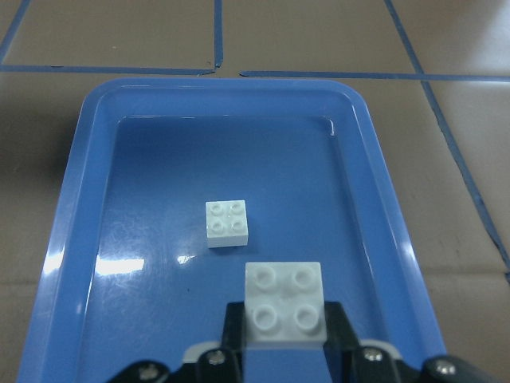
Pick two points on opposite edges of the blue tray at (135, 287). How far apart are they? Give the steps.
Real size ≈ 25.9 cm
Opposite edges: (52, 233), (402, 216)
Size in the image = √((402 - 52)² + (233 - 216)²) = 350 px
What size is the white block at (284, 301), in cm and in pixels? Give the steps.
Real size ≈ 3.2 cm
Opposite edges: (284, 263), (286, 347)
Size in the image = √((286 - 284)² + (347 - 263)²) = 84 px
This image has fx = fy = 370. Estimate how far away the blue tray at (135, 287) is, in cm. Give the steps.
Depth = focal length × real size / size in the image = 370 × 25.9 / 350 = 27.4 cm
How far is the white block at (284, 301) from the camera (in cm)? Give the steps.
Depth = focal length × real size / size in the image = 370 × 3.2 / 84 = 14.1 cm
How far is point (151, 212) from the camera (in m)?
0.31
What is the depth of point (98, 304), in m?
0.27
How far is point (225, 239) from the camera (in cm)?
28.8
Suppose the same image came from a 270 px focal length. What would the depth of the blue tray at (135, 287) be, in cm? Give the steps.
Depth = focal length × real size / size in the image = 270 × 25.9 / 350 = 20.0 cm
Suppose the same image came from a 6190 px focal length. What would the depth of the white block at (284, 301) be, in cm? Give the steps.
Depth = focal length × real size / size in the image = 6190 × 3.2 / 84 = 235.8 cm
